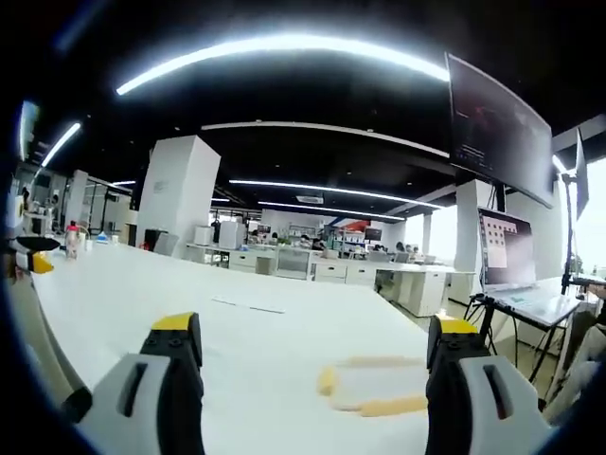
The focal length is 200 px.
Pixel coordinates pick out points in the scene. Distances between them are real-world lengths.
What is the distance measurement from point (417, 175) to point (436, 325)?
4.705 metres

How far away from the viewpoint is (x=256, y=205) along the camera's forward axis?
17.424 feet

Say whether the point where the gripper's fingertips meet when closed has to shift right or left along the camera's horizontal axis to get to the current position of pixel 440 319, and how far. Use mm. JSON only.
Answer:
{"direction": "right", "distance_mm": 61}

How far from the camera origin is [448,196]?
4.763 meters

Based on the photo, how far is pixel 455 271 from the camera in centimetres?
302.4

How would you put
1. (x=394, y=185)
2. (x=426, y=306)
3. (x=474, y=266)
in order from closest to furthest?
(x=426, y=306)
(x=474, y=266)
(x=394, y=185)

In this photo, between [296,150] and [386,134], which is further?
[296,150]

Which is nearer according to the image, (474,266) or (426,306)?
(426,306)

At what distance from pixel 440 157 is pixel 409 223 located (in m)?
2.620

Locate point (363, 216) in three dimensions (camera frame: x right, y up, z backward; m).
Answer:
(1.334, 0.410, -5.349)

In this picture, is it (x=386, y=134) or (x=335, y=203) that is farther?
(x=335, y=203)

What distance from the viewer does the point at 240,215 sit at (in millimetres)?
5310

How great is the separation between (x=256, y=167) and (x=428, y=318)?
471.2cm

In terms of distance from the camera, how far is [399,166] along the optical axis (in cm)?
373.6

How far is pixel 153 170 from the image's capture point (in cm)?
265.6

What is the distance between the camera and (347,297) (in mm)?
921

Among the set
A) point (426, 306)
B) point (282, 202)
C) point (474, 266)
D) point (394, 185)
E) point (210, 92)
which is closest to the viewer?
point (210, 92)

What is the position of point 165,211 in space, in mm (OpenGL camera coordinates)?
(-2435, 323, -2587)

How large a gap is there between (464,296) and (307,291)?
383.5cm

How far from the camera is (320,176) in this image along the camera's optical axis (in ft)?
15.623

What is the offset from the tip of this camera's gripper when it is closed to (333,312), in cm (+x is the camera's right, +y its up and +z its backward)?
(6.0, -23.8, -55.7)

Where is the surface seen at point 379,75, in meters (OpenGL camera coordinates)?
(0.735, 1.772, -1.662)

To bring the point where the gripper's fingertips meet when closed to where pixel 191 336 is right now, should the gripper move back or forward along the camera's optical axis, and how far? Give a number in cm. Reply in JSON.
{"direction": "back", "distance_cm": 5.0}

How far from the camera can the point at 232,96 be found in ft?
7.030

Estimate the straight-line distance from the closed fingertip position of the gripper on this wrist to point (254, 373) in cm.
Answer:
27.4

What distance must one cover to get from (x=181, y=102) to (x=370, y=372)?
139.85 inches

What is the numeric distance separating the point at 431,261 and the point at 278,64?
5.752m
